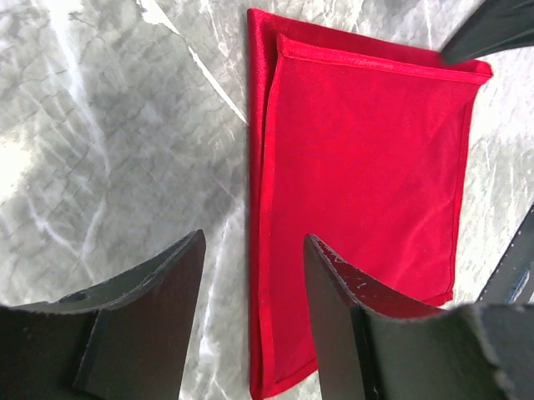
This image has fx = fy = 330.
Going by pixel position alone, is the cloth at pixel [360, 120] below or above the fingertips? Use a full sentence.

The cloth at pixel [360, 120] appears above the fingertips in the picture.

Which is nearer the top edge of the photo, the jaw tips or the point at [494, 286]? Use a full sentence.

The jaw tips are nearer the top of the photo than the point at [494, 286].

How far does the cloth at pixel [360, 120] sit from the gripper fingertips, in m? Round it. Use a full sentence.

From the end effector fingertips to the cloth at pixel [360, 120] it is 0.13 m.

